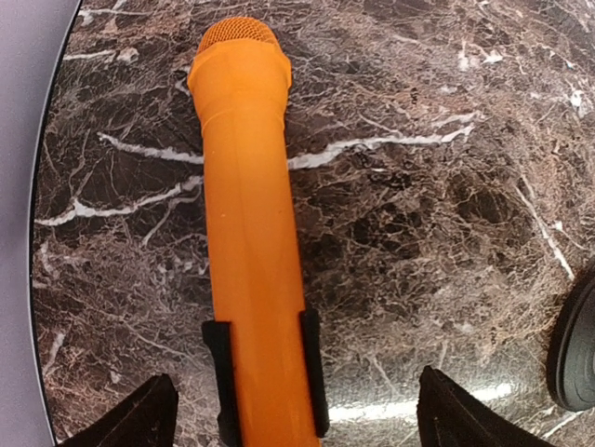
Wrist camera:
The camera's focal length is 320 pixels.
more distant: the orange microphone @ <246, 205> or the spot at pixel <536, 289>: spot at pixel <536, 289>
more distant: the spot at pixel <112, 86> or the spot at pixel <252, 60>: spot at pixel <112, 86>
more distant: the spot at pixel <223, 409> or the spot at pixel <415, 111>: spot at pixel <415, 111>
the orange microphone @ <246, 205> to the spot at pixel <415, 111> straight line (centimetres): 11.9
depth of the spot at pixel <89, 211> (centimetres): 16.3
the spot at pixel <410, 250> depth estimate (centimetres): 16.2
